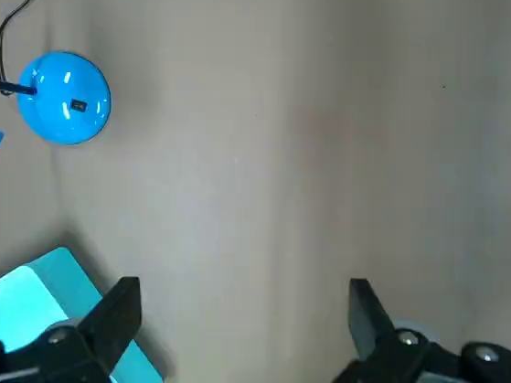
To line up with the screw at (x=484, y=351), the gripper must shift right.
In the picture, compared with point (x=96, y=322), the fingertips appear higher.
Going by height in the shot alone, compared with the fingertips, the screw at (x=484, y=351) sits lower.
